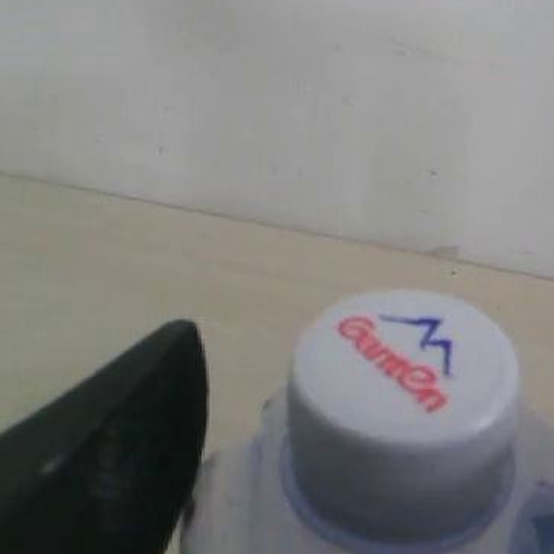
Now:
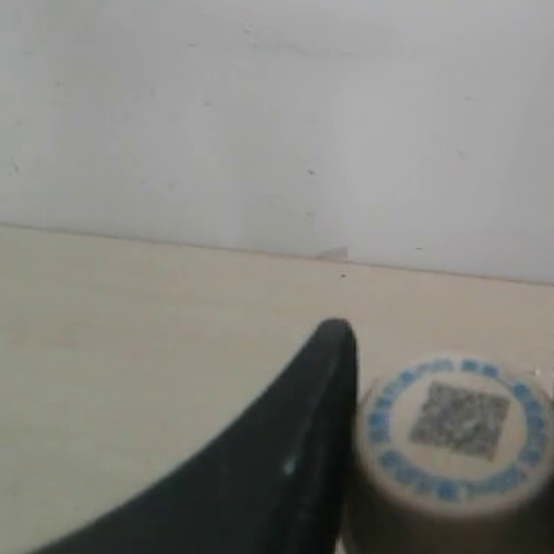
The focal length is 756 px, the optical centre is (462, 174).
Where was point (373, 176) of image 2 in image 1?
[492, 181]
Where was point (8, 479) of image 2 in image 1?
hidden
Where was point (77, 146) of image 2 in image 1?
[220, 132]
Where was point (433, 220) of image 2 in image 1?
[544, 228]
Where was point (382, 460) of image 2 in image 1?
moved
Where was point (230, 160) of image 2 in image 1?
[359, 156]
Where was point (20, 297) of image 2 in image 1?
[163, 265]
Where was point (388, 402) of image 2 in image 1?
moved
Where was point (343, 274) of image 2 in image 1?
[454, 272]
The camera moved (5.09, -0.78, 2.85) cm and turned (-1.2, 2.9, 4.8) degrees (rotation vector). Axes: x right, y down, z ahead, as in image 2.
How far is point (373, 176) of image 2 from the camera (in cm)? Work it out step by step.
Same point in image 1: (492, 181)
Lens distortion: small
Without the rotation = (492, 181) rotated by (1.2, -2.9, -4.8) degrees = (454, 164)
Shift in x = 454 - 373 = 81 px
Pixels from centre = 454 - 462 = -8 px
Depth = (focal length × move right - pixels from centre × move ahead) / shift = (756 × 5.09 - (-8) × 2.85) / 81 = (3848.04 - (-22.8)) / 81 = 3870.84 / 81 = 47.8 cm
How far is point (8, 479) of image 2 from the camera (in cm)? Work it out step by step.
Same point in image 1: hidden, so can't triangulate
Depth ≈ 34.2 cm
